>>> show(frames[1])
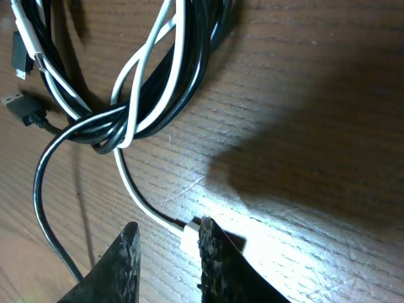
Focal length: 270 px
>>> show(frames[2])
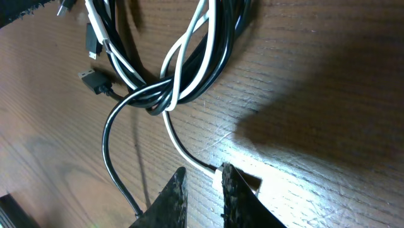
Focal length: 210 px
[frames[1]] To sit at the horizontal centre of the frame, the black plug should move right.
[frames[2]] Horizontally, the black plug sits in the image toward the left.
